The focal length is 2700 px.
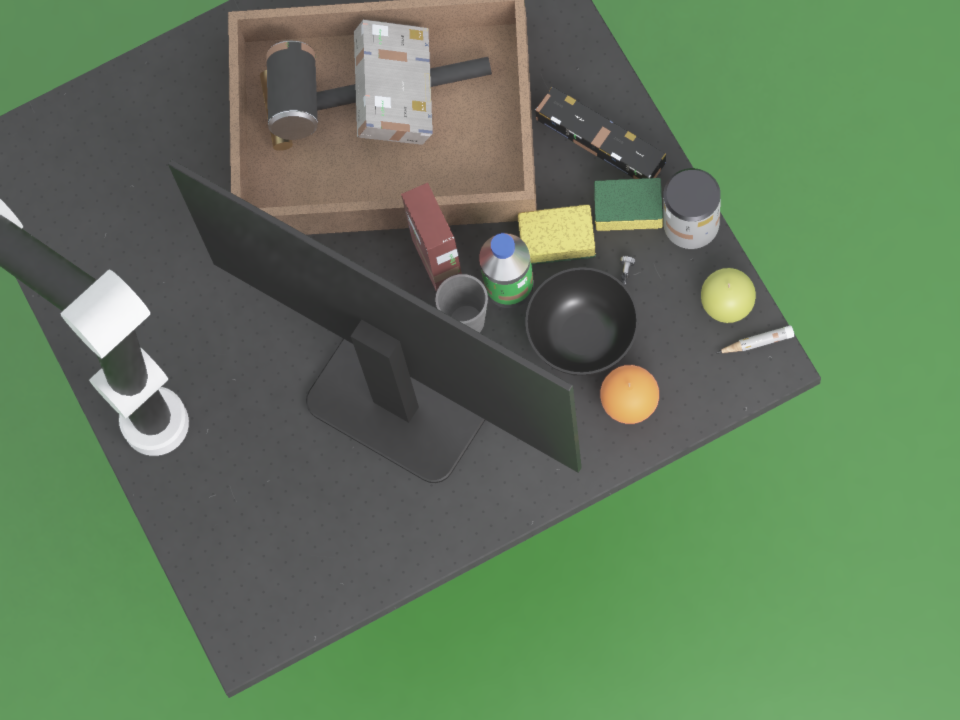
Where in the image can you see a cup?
[463, 300]

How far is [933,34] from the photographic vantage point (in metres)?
4.469

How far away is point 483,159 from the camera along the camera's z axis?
3641 mm

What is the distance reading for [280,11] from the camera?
3.650 metres

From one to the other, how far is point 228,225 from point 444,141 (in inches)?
19.37

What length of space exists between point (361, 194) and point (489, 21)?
11.81 inches

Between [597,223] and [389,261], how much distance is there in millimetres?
282

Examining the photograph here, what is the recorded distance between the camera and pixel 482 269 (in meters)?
3.485

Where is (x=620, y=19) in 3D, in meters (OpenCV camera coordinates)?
(0.235, -0.569, 4.514)

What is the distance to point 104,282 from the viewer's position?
9.681 ft

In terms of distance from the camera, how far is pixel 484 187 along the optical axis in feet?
11.904

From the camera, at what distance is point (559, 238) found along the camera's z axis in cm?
356.2

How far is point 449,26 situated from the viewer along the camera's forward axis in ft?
12.137

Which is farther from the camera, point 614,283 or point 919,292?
point 919,292

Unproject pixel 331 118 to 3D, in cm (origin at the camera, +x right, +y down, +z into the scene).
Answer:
(-20.2, -32.8, 367.4)

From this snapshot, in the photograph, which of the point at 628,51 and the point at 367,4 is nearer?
the point at 367,4

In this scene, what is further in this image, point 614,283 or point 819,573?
point 819,573

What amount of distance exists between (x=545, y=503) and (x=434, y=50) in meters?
0.660
